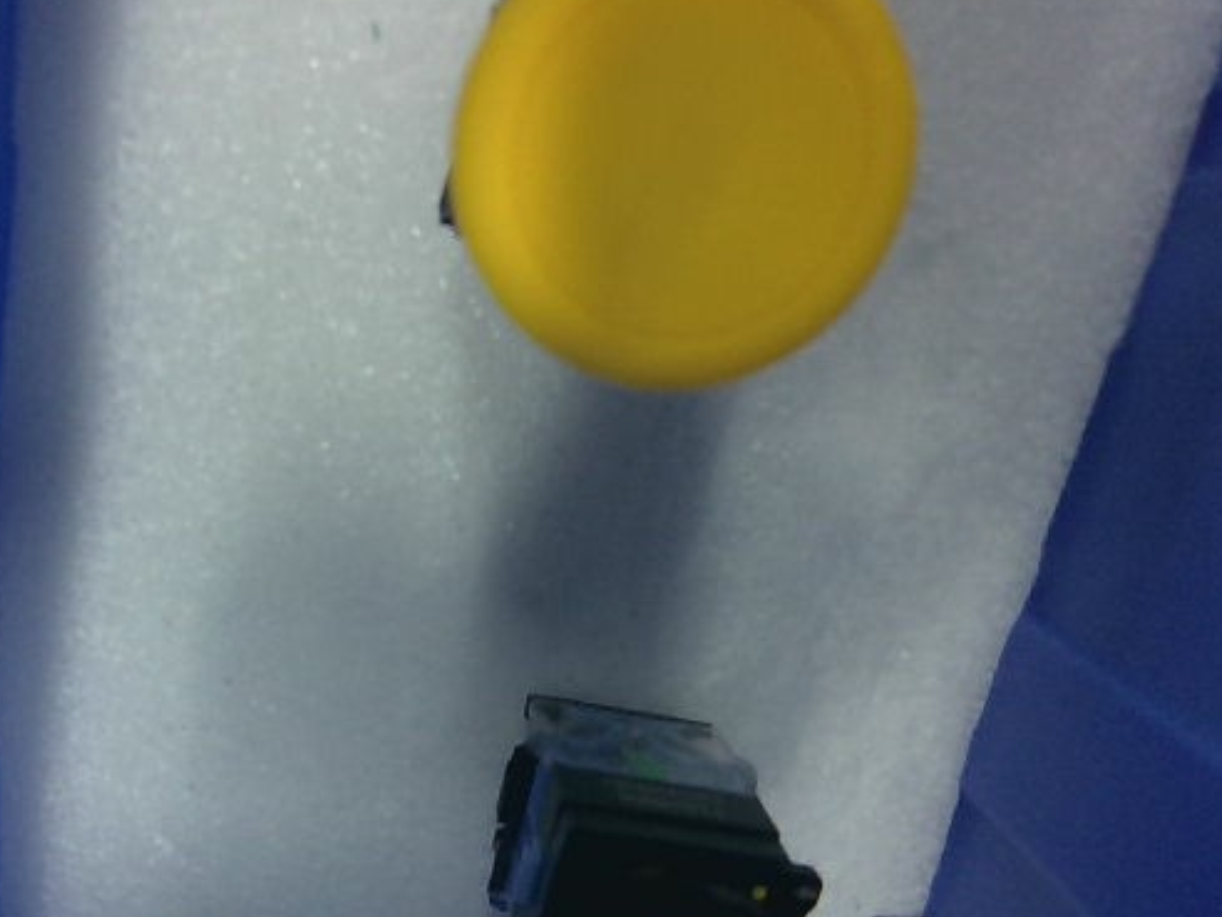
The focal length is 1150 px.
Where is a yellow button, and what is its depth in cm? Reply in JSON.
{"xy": [684, 155], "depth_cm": 9.3}
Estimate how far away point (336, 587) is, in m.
0.19
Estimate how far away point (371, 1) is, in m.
0.16
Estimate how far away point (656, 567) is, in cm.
18.7
